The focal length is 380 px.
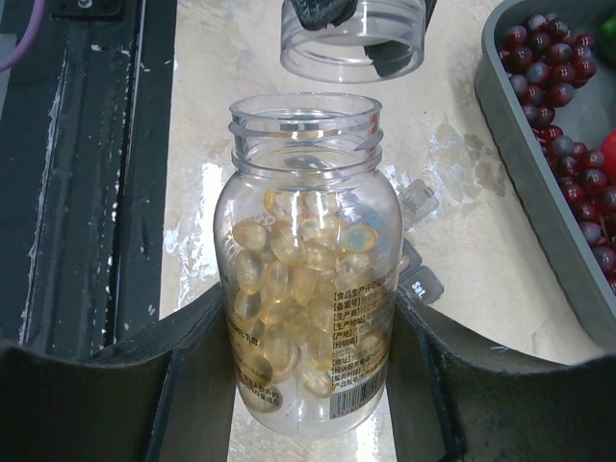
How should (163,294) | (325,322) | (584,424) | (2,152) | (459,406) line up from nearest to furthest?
1. (584,424)
2. (459,406)
3. (325,322)
4. (163,294)
5. (2,152)

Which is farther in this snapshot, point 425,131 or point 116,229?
point 425,131

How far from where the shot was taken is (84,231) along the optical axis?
12.64 inches

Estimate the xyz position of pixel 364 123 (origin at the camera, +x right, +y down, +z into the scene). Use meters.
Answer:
(0.010, -0.024, 0.079)

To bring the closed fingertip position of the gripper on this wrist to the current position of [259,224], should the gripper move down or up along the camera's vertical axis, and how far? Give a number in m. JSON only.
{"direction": "up", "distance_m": 0.021}

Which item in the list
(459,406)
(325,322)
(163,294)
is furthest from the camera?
(163,294)

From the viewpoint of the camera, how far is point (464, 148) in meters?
0.364

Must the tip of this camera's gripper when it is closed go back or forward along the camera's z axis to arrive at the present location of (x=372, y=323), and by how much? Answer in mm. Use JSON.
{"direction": "back", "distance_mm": 49}

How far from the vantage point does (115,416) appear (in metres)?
0.055

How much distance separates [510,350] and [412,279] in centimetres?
22.8

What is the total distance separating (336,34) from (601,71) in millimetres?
437

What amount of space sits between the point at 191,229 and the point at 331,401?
25.8cm

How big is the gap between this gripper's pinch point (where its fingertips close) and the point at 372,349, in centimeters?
5.0

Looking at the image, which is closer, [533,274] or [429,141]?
[533,274]

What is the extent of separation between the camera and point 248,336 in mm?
100

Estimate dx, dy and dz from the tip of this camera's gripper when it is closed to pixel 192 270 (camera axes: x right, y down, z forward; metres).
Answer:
(-0.102, 0.011, 0.171)

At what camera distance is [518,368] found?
6.1 cm

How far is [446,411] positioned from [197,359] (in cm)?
5.5

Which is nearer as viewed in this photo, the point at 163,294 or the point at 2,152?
the point at 163,294

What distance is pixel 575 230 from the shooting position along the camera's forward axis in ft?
0.907

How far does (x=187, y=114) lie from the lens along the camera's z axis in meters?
0.361

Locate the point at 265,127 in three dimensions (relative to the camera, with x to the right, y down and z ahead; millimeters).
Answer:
(-10, -22, 76)

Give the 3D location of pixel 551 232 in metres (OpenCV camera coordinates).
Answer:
(0.193, -0.004, 0.308)

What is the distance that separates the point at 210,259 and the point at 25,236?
0.508 feet

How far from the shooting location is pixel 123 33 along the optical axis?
1.249ft

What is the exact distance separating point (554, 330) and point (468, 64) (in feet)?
0.898

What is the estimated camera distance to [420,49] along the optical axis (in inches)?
3.93
